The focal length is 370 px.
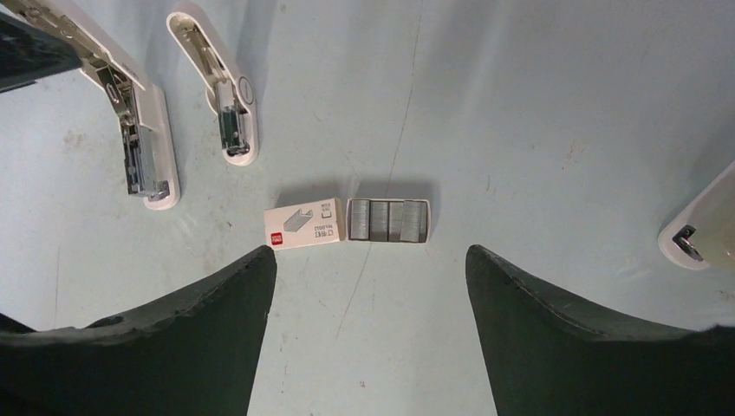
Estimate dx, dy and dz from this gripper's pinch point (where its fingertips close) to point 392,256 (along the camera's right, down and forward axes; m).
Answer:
(0.016, 0.016, 0.115)

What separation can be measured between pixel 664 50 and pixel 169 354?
313mm

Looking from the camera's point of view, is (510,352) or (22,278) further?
(22,278)

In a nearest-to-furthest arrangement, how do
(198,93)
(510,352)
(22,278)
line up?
(510,352) → (198,93) → (22,278)

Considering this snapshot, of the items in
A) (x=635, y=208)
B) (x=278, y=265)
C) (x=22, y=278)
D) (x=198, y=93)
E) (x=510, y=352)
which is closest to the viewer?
(x=510, y=352)

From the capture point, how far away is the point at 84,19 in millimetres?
247

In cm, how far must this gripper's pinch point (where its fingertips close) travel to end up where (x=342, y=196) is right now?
12.9

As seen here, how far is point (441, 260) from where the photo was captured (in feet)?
0.844

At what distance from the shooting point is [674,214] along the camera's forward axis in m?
0.231

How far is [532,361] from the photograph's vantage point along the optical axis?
3.45 inches

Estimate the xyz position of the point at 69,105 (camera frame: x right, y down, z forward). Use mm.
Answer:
(-269, -92, 329)

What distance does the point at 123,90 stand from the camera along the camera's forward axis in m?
0.278

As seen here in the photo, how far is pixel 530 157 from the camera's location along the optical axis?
0.250 m

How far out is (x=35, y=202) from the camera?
12.95 inches

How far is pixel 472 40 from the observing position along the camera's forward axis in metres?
0.264

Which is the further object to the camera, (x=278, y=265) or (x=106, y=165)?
(x=106, y=165)

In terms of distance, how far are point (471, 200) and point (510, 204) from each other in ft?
0.084

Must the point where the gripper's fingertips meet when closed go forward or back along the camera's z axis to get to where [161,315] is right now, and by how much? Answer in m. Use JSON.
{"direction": "back", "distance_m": 0.068}

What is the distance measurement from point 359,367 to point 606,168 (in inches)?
8.42

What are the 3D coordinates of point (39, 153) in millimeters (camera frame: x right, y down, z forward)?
(-298, -49, 332)

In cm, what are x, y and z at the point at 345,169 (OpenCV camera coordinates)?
(-1.9, -2.9, 27.5)

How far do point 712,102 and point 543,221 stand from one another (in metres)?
0.126

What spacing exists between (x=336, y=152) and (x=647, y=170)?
207 mm

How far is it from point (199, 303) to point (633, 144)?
0.266 metres

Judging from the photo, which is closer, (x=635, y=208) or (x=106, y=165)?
(x=635, y=208)

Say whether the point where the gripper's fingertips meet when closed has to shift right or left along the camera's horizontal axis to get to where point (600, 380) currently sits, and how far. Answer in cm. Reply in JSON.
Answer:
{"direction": "right", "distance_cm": 3.9}

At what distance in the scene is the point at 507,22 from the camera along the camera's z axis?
10.23 inches
